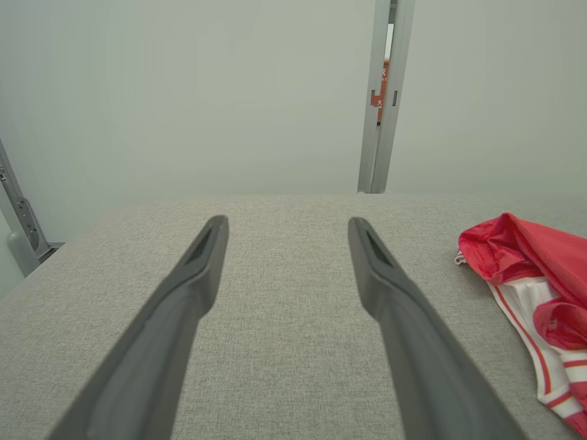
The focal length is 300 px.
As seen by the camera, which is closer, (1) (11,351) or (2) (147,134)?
(1) (11,351)

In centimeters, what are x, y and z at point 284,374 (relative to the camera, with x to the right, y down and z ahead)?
(-0.7, 11.6, 22.6)

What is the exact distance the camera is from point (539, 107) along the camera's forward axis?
28.41 inches

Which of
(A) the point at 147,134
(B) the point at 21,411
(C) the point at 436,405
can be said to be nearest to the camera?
(C) the point at 436,405

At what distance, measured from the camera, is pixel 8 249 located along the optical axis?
62.4 cm

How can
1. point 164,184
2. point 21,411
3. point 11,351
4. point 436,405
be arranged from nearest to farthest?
point 436,405
point 21,411
point 11,351
point 164,184

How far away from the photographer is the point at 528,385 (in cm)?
22.0

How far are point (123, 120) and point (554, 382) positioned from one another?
0.878m

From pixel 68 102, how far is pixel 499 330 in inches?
37.04

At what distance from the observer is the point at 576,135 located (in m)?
0.756

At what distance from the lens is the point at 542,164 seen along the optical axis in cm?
79.5

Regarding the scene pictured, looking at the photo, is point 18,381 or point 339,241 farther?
point 339,241

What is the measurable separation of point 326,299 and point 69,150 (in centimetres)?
83.3

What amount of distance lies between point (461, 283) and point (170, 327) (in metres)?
0.308

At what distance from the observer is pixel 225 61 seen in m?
0.660

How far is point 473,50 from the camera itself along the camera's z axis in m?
0.659

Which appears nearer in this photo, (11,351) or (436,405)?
(436,405)

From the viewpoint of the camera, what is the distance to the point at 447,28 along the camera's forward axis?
637mm

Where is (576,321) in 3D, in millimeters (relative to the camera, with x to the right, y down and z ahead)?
(201, 72, 215)

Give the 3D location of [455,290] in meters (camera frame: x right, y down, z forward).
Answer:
(0.156, 0.068, 0.295)

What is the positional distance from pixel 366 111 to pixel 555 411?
652mm

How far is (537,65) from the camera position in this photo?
67.5cm

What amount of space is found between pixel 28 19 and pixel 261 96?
1.839 ft
